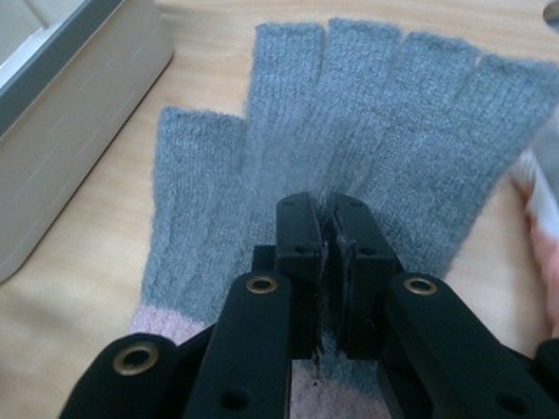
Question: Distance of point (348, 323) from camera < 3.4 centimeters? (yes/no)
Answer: No

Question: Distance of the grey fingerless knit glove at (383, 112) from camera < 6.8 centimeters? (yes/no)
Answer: No

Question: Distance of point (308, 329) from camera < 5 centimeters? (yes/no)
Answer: No

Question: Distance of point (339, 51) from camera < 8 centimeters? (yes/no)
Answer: No

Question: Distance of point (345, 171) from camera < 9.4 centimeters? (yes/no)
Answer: No

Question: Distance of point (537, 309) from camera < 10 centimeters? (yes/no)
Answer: No

